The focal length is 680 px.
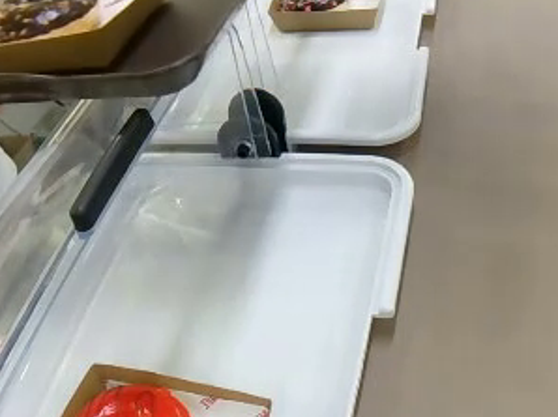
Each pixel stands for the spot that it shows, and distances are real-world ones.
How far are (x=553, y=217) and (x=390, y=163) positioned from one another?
0.498ft

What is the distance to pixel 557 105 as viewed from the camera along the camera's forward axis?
68.1 cm

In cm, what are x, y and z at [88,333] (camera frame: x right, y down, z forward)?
(-15.6, 10.0, 53.3)

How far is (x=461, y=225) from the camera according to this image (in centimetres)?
56.9

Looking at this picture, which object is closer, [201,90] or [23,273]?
[23,273]

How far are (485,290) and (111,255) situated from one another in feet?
1.064

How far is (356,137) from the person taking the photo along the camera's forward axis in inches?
25.15

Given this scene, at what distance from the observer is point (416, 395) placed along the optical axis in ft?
1.483

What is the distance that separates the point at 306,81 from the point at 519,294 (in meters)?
0.366

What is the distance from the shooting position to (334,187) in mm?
613

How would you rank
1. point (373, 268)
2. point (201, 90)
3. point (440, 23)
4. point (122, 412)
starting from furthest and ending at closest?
point (440, 23) → point (201, 90) → point (373, 268) → point (122, 412)

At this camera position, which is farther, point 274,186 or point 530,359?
point 274,186

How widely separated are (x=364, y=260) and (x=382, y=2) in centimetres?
46.9

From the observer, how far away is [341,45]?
2.660ft

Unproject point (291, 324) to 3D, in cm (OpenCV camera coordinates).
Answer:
(0.9, 8.8, 51.0)

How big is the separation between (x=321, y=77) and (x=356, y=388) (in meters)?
0.418

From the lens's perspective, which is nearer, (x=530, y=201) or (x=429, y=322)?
(x=429, y=322)

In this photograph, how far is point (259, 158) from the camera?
631 mm

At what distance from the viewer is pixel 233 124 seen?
0.615m

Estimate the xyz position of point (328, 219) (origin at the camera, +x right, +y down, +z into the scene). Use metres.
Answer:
(0.043, 0.009, 0.587)

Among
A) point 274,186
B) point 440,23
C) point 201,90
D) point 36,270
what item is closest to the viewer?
point 36,270

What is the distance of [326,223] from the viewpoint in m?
0.585

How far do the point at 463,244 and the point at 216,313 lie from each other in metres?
0.211
